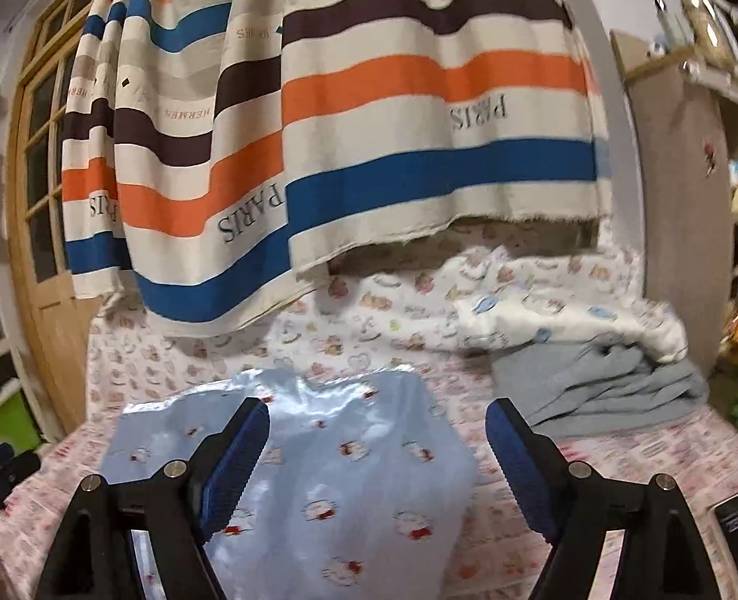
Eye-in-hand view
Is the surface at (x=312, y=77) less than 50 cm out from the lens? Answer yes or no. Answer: Yes
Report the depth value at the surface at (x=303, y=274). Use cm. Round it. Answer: ~45 cm
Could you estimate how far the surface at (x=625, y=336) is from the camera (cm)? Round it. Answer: ~28 cm
